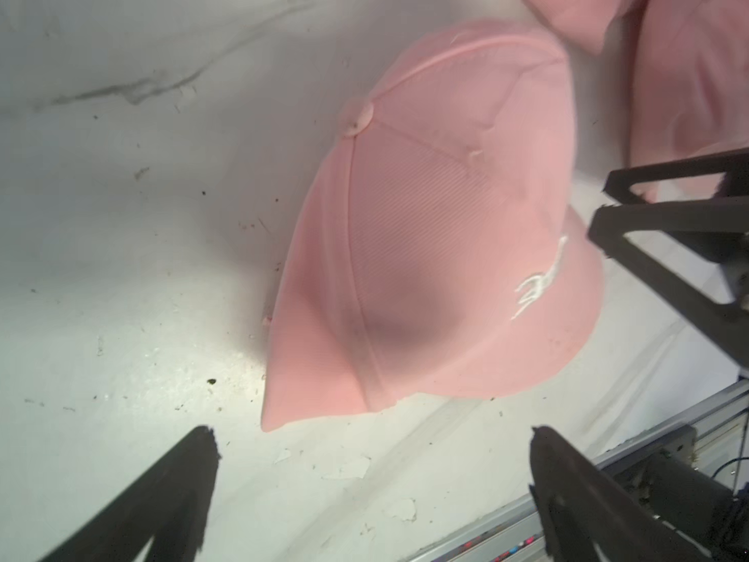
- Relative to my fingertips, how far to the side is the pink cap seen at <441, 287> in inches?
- 0.8 inches right
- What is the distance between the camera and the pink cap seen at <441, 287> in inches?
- 4.6 inches
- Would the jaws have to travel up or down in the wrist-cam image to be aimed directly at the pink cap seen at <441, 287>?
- up
